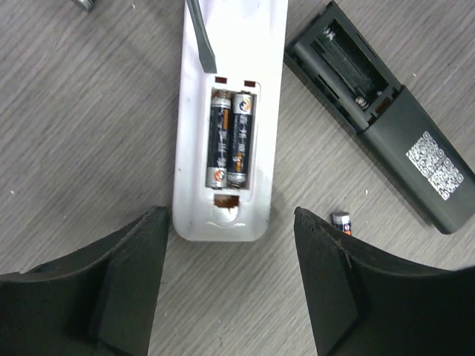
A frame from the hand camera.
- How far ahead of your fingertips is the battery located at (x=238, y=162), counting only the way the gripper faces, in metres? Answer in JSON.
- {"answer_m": 0.014}
